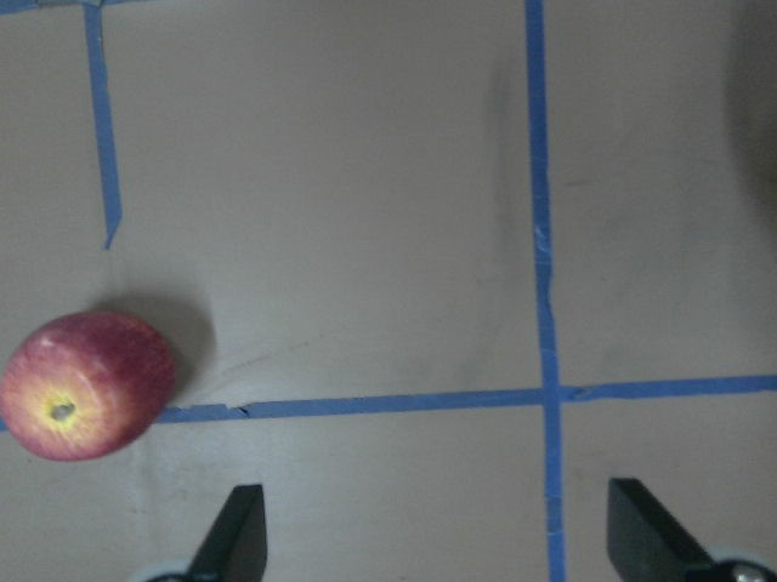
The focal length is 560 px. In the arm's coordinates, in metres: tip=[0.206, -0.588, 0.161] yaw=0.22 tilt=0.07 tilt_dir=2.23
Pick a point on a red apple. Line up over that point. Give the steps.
Red apple: at (90, 381)
Where the gripper would land: (422, 378)
Gap right in the picture ≈ -0.160 m
Gap up in the picture ≈ 0.011 m
Picture right, in the arm's axes = (cos(yaw), sin(yaw)) = (cos(0.22), sin(0.22)) = (0.976, 0.218)
Picture up, in the arm's axes = (-sin(yaw), cos(yaw)) = (-0.218, 0.976)
Move = gap right · picture right + gap up · picture up = -0.160 · (0.976, 0.218) + 0.011 · (-0.218, 0.976) = (-0.159, -0.024) m
Target = tip + move = (0.206, -0.588) + (-0.159, -0.024) = (0.047, -0.612) m
Length of the move = √((-0.159)² + (-0.024)²) = 0.161 m
Lined up to begin with (within 0.02 m)? 0.161 ≥ 0.02, so no
